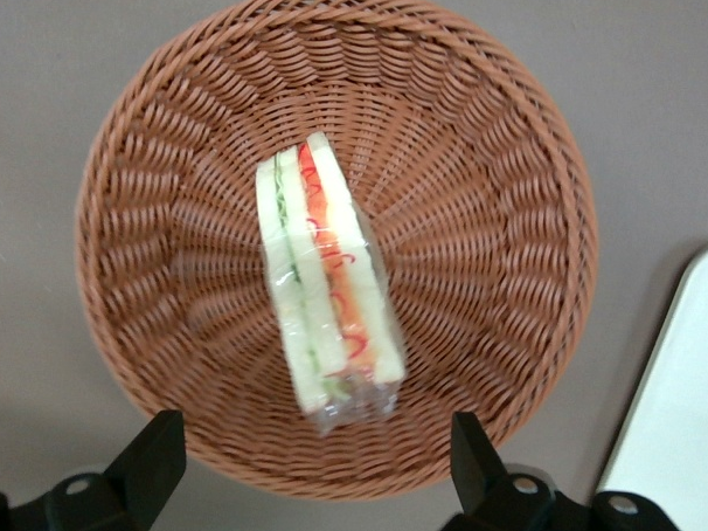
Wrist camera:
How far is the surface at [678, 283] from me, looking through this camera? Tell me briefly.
Close to 30.9cm.
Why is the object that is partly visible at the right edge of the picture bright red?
The object at the right edge is not bright red; it is white.
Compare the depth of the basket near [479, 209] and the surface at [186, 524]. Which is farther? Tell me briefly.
The surface at [186, 524], it's more distant.
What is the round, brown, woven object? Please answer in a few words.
A wicker basket
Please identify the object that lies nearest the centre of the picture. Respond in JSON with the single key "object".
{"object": "wrapped sandwich"}
